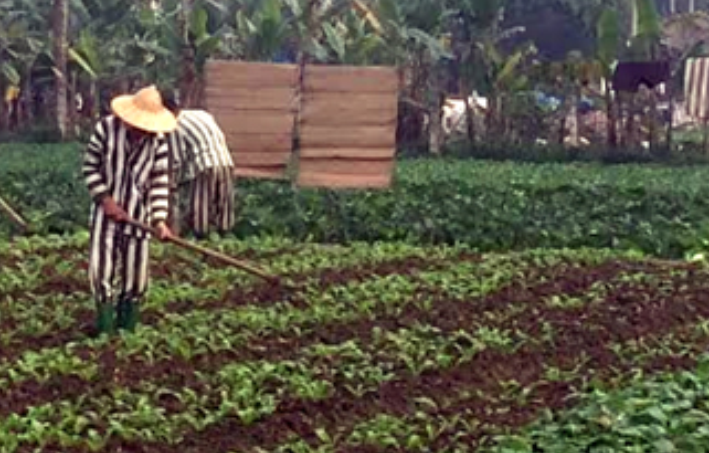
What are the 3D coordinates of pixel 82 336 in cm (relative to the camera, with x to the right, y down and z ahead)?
(-163, 67, 1007)

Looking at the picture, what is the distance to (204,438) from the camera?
7.63m

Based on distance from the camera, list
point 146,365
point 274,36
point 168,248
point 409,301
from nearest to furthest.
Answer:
point 146,365 → point 409,301 → point 168,248 → point 274,36

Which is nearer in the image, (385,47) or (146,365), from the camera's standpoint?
(146,365)

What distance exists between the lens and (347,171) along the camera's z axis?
18092mm

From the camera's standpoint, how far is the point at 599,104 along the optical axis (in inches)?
1227

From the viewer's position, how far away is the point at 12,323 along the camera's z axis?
10.5 m

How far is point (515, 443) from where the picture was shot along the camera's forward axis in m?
7.01

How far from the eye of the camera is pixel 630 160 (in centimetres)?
2910

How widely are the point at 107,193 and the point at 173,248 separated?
418 cm

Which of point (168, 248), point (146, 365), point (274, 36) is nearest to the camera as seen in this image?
point (146, 365)

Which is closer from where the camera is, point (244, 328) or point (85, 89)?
point (244, 328)

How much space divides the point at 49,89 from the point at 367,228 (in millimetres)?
17424

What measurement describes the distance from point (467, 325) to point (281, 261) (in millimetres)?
3389

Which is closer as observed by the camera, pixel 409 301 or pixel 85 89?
pixel 409 301

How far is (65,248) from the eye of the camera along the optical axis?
1423 cm

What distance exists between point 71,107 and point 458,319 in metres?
21.1

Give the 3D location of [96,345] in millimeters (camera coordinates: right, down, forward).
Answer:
(-1482, 686, 9610)

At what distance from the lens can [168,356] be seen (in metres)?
9.44

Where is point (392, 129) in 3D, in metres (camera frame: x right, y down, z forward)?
(0.40, -1.05, 18.12)

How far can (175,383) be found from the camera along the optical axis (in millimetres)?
8706

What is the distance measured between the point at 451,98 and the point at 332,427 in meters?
24.1

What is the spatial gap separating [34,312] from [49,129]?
20.7 metres
